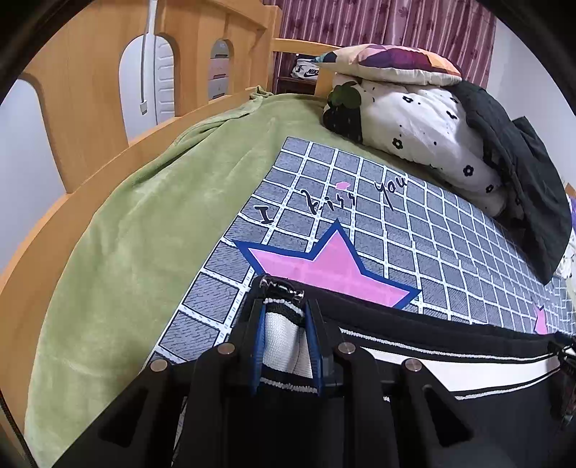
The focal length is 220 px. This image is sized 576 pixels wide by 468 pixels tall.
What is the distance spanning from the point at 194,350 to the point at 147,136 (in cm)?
30.5

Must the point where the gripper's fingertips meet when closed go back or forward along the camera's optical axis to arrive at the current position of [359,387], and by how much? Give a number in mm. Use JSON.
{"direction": "back", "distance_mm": 72}

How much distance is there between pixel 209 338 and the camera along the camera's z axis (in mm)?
148

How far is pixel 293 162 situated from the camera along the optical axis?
32.0 cm

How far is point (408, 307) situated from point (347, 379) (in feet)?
0.522

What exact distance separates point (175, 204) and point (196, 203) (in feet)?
0.085

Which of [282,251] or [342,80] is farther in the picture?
[342,80]

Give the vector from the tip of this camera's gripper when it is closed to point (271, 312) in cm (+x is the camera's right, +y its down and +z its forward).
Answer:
(-0.8, 0.4, 0.5)

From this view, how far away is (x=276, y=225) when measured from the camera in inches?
9.38

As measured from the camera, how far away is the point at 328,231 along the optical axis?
0.245 m

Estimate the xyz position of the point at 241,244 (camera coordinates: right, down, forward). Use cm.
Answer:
(-4.1, -0.5, 21.2)

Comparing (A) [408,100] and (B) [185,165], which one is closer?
(B) [185,165]

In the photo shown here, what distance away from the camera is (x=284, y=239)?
0.227m

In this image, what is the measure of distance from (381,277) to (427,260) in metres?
0.086

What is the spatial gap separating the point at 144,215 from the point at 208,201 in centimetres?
8.0

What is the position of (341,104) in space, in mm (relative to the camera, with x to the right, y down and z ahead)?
(140, -356, 448)

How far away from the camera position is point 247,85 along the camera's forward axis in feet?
1.888

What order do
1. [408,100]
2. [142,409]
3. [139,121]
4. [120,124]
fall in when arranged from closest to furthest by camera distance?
[142,409] < [120,124] < [408,100] < [139,121]

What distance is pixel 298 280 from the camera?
197 mm

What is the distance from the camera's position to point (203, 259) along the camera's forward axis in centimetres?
19.6

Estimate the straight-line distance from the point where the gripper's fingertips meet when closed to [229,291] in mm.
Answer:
65

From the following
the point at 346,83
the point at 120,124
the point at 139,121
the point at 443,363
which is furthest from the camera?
the point at 139,121

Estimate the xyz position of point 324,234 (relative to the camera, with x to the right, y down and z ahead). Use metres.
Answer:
(0.044, -0.017, 0.241)

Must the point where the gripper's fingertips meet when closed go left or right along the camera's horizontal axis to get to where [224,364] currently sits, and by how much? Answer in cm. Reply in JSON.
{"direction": "left", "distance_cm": 2.1}

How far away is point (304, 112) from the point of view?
1.885 feet

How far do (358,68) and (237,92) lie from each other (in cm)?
35.4

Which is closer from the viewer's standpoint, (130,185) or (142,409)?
(142,409)
